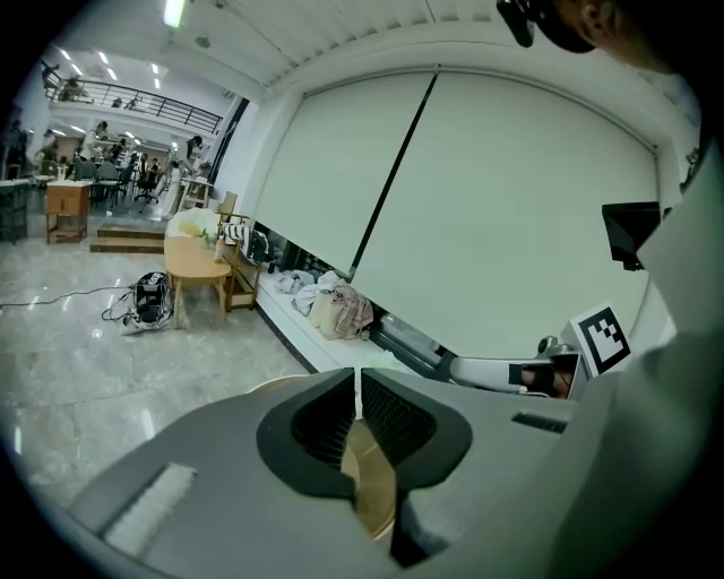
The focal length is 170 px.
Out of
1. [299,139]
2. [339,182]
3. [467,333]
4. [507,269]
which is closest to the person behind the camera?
[507,269]

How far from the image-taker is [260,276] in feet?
4.947

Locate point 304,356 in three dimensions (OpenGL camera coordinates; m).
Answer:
(-0.422, -0.524, -1.200)

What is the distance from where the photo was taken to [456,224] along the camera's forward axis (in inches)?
32.93

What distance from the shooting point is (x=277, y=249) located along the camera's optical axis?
181.3cm

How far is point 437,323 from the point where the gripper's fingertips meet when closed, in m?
0.915

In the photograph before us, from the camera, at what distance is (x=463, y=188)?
0.800 metres

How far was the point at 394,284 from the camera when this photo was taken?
103.8cm

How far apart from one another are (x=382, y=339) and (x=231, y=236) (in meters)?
1.453

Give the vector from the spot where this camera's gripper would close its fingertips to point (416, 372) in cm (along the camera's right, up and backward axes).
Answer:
(36.8, -52.5, -94.5)

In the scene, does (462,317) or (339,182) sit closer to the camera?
(462,317)

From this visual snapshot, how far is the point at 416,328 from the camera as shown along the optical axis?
96.9cm

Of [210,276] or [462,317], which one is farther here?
[210,276]

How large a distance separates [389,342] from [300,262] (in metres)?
1.249

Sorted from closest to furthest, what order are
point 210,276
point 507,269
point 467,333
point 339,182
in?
point 507,269, point 467,333, point 210,276, point 339,182

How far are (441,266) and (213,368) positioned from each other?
1.545m

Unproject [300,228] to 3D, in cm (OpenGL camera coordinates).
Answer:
(-55.1, 53.0, -146.0)

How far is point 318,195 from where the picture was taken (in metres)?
1.342

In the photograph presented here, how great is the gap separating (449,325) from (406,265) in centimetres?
42.3

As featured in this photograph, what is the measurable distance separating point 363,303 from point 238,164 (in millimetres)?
2908

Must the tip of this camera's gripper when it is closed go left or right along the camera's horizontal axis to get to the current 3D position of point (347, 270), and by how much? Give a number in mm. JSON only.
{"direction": "left", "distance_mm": 102}

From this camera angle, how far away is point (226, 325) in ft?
4.025

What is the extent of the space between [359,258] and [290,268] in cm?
91.9

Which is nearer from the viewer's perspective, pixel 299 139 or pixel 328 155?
pixel 328 155

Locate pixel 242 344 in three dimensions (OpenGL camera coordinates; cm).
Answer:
(-92.8, -44.9, -115.0)

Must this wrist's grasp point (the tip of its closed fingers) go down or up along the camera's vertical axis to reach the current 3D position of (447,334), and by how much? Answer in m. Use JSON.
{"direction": "down", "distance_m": 0.209}

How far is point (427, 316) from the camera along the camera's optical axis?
938 millimetres
